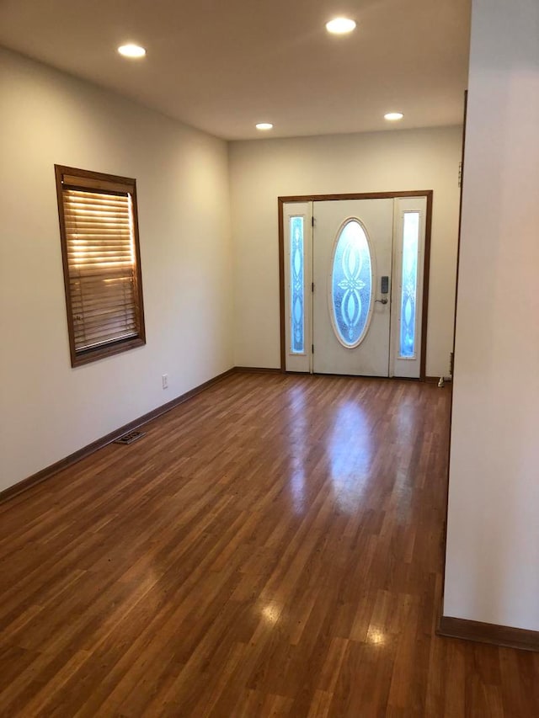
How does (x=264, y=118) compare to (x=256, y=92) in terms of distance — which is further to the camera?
(x=264, y=118)

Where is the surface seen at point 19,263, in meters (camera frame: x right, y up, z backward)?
(-1.52, 0.58, -3.45)

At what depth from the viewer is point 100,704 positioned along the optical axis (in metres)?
1.90

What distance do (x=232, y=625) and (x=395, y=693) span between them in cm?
68

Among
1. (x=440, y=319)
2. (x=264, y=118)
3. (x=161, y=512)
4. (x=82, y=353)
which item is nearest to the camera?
(x=161, y=512)

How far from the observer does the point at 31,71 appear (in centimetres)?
345

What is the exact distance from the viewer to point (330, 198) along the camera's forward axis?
6.16m

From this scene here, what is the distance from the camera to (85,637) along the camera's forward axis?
223 cm

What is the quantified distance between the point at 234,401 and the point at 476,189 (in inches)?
155

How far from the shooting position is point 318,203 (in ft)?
20.4

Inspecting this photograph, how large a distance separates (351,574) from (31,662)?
54.4 inches

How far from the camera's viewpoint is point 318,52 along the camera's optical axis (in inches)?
132

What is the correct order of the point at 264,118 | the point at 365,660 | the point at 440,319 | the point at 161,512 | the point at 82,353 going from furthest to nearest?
the point at 440,319 → the point at 264,118 → the point at 82,353 → the point at 161,512 → the point at 365,660

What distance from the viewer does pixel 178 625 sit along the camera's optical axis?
2295 mm

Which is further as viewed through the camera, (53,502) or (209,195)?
(209,195)

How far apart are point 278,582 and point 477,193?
1843 millimetres

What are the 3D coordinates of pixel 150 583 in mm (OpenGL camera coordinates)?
(-544, -1026, -2586)

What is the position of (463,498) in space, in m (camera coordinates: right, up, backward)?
(0.73, -0.53, -2.14)

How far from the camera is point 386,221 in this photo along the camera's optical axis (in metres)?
6.02

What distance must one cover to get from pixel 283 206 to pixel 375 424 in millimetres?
2829

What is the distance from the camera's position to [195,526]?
122 inches

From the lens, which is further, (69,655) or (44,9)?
(44,9)

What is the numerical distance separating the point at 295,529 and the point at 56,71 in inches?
126
